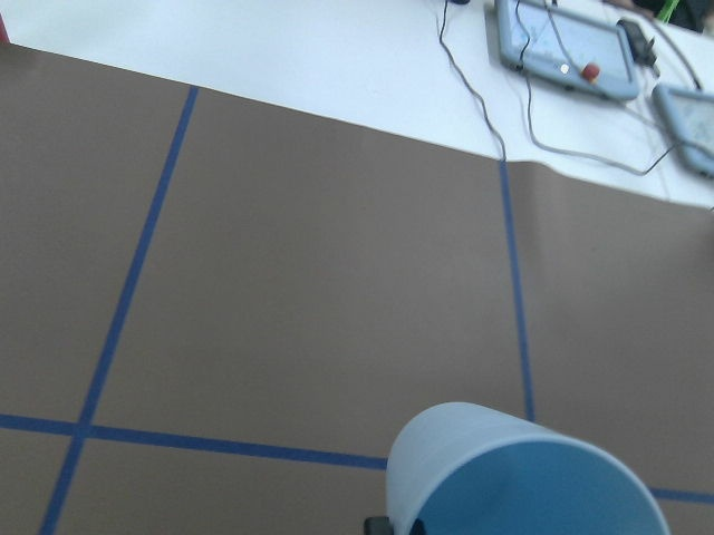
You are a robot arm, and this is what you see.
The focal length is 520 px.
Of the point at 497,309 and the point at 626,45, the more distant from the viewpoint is the point at 626,45.
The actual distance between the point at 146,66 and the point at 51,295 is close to forty-five centimetres.
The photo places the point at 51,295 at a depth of forty-five centimetres.
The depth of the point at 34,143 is fifty-one centimetres.
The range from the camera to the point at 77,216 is forty-nine centimetres.
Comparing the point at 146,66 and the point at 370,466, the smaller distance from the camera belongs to the point at 370,466.
